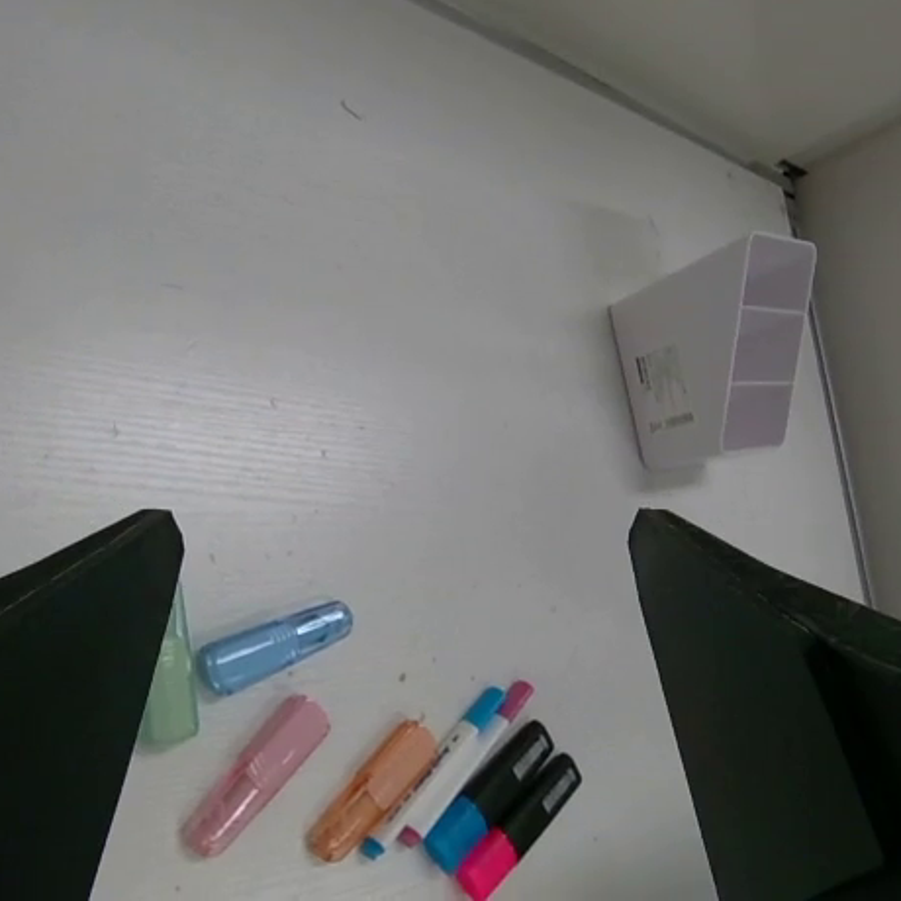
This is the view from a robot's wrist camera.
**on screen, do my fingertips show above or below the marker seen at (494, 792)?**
In the 2D image, the fingertips are above the marker seen at (494, 792).

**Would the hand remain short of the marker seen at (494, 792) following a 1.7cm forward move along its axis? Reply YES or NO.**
YES

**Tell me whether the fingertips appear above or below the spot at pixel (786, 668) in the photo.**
In the photo, the fingertips are above the spot at pixel (786, 668).

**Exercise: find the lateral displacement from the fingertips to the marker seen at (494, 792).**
Best guess: 4.2cm right.

